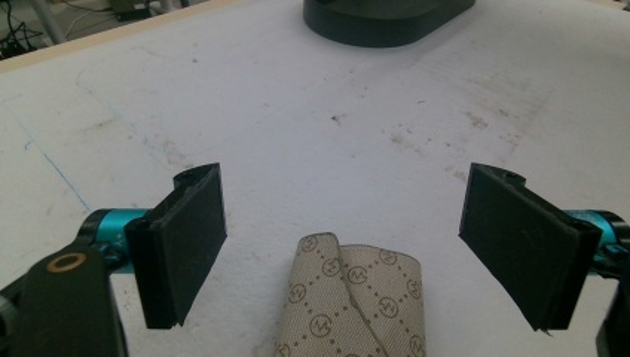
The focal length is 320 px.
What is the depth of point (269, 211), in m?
0.193
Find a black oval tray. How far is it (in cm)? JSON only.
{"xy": [387, 23], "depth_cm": 32.3}
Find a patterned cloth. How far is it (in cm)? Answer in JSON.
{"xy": [357, 302], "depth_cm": 13.1}
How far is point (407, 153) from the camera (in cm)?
23.3
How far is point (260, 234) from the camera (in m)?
0.182
